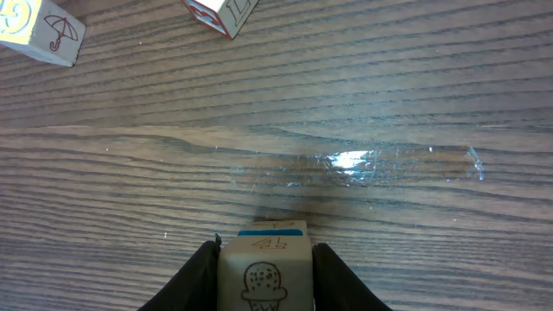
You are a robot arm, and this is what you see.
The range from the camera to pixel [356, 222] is 147 mm.
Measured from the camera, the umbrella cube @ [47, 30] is 163 mm away.
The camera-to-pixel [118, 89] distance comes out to 177 mm.
